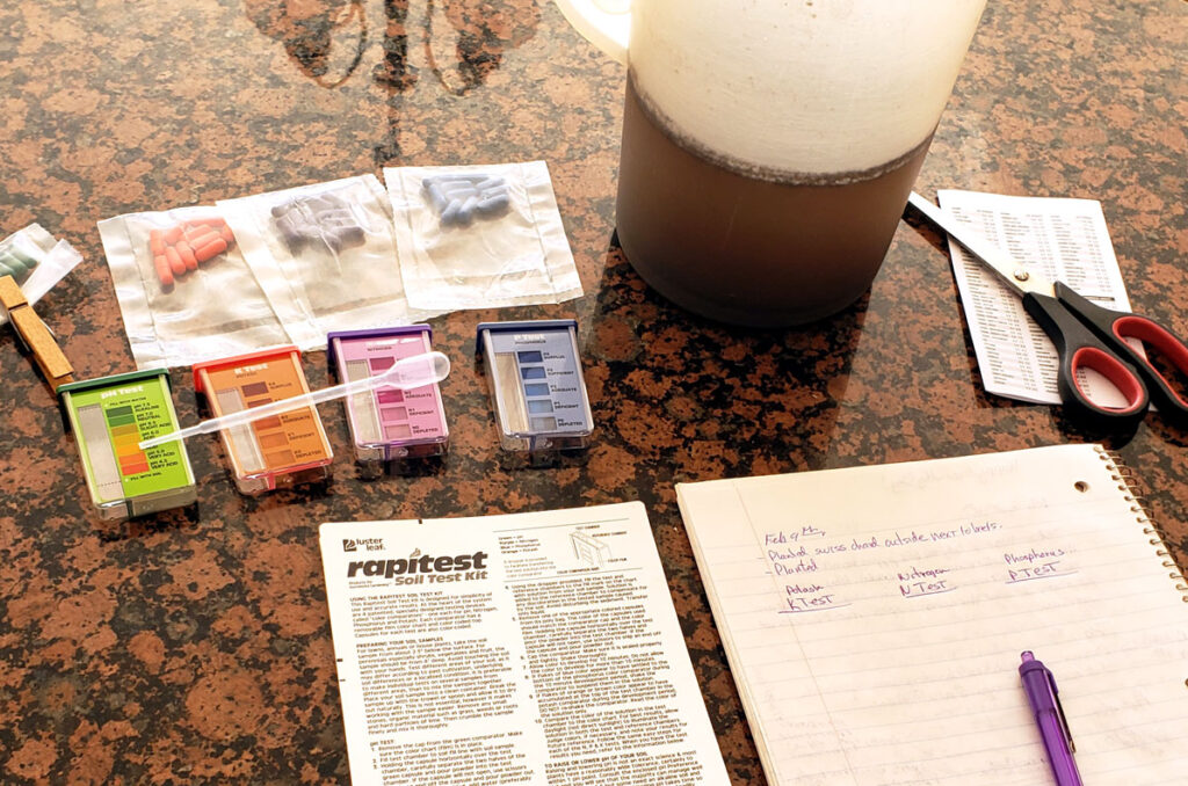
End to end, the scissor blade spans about 9.4 centimeters.
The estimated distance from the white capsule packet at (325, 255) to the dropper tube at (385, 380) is 9.7 centimeters.
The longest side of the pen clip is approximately 3.9 centimeters.
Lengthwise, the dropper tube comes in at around 15.3 centimeters.
